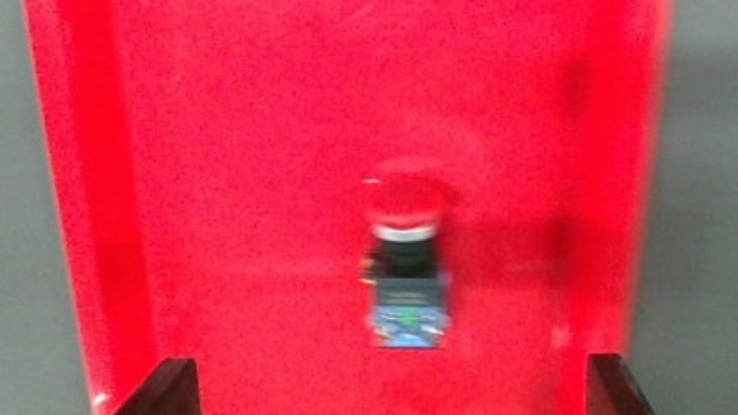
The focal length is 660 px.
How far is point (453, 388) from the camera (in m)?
0.358
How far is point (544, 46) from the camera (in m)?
0.298
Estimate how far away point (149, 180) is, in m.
0.327
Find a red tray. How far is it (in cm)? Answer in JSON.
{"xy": [236, 64], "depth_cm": 30.7}
